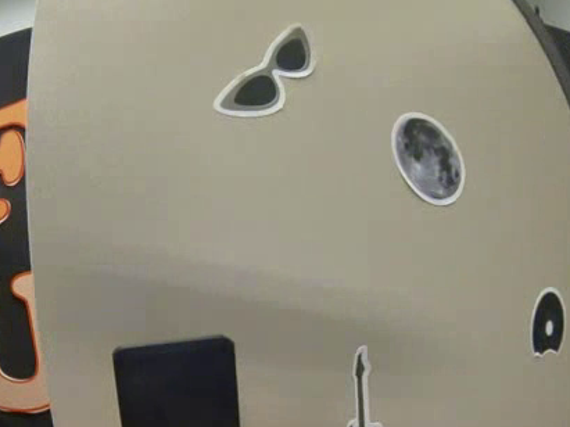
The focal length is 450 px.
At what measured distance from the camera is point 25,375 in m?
0.633

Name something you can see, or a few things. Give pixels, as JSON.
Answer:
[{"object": "big pale cabinet door", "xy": [273, 279]}]

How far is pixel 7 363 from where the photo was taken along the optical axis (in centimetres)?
63.7

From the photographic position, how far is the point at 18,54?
83.9 centimetres

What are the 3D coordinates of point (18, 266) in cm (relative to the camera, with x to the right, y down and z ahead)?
(-45.7, 8.4, 68.9)

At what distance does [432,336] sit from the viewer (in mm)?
174

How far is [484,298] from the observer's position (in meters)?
0.184

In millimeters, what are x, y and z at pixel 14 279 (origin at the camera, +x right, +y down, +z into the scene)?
(-464, 108, 682)

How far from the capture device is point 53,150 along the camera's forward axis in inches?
5.49

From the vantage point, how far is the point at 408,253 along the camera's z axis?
176 mm

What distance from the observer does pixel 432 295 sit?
0.176 meters
